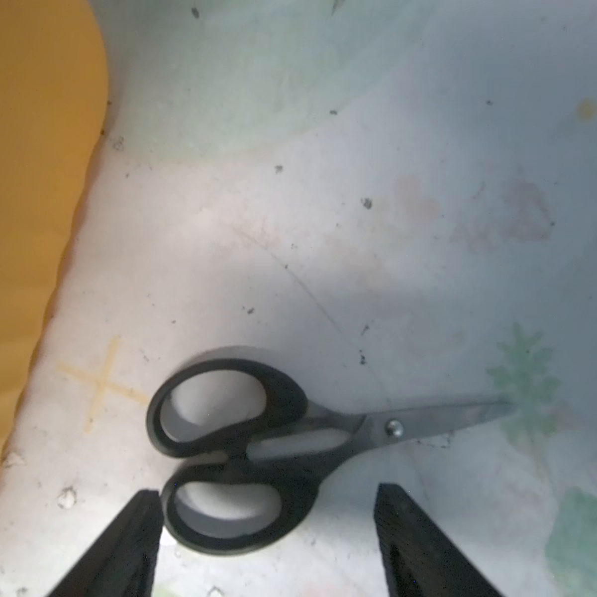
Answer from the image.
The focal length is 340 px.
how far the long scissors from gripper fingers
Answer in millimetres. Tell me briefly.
Distance from the fingertips to the long scissors: 19 mm.
